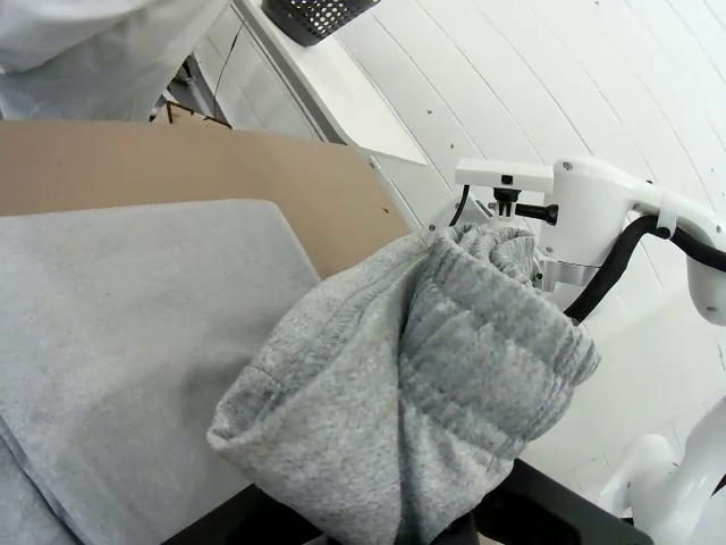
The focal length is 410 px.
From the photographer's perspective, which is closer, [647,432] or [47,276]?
[47,276]

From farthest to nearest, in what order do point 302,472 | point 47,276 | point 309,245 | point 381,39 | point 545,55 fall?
point 381,39
point 545,55
point 309,245
point 47,276
point 302,472

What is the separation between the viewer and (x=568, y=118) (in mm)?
1416

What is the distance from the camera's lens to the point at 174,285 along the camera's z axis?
0.822 ft

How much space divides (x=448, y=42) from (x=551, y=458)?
1947mm

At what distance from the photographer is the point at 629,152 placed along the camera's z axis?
1.367 m

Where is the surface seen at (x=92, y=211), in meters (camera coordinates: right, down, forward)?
(-0.171, -0.042, 0.221)

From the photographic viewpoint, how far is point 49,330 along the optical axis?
6.49 inches

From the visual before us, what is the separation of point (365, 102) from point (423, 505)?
1.095 m

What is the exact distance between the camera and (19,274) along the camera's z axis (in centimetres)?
16.2

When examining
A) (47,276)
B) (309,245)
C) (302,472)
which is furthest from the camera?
(309,245)

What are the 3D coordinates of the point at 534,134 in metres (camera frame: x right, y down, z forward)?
(0.697, -0.573, 1.474)

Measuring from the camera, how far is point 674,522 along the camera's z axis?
1.416 ft

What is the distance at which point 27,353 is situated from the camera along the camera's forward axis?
0.149 meters

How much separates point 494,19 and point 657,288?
51.82 inches

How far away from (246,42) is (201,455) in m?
2.073

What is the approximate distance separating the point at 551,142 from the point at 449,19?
2.176 ft

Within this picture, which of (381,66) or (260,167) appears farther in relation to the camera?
(381,66)

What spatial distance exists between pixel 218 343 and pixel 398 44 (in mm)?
1662

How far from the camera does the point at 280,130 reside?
6.075 ft

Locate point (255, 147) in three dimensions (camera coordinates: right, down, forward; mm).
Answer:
(-117, -145, 431)

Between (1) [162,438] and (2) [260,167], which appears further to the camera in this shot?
(2) [260,167]

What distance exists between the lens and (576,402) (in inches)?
63.92
